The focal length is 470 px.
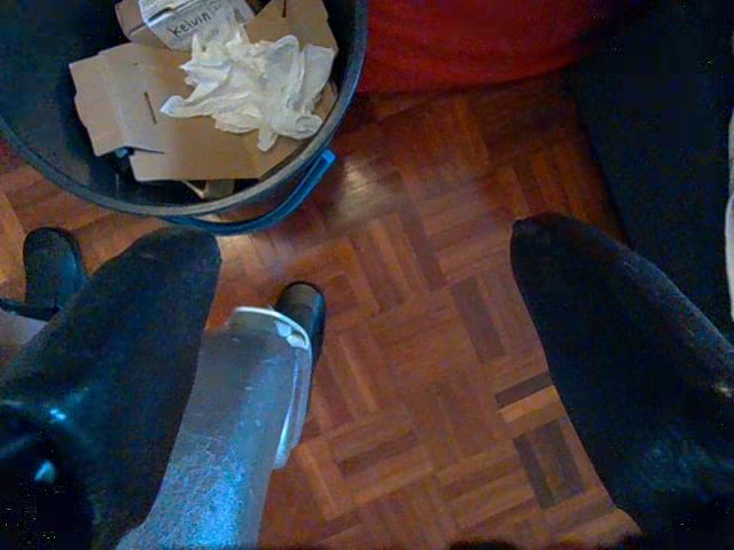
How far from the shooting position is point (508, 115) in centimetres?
62.4

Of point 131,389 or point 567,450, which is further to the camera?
point 567,450

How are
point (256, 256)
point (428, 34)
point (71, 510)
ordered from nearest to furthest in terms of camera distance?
point (71, 510)
point (428, 34)
point (256, 256)

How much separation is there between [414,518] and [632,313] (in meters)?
0.694

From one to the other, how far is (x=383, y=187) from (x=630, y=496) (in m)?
0.575

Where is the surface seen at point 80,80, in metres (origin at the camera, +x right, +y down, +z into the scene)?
(-0.239, -0.154, 0.372)

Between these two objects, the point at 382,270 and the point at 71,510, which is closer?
the point at 71,510

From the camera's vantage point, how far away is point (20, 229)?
589 millimetres

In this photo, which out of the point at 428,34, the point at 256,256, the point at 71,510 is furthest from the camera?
the point at 256,256

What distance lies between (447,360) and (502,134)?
32.6 cm

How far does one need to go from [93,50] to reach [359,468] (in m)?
0.585

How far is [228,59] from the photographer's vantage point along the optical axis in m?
0.408

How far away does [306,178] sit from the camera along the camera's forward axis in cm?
50.3

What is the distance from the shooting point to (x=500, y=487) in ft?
2.180

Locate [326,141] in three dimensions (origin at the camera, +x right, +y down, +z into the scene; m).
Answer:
(-0.037, -0.106, 0.386)

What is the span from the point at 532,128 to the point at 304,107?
0.358 meters

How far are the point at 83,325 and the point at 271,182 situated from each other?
0.331 m

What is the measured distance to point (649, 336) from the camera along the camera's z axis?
0.061 metres

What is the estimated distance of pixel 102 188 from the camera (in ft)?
1.227

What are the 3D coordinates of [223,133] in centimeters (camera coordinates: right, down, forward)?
(-13.9, -12.7, 43.0)

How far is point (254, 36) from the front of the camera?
408 mm

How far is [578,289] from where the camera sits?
0.074 metres

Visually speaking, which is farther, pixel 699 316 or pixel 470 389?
pixel 470 389
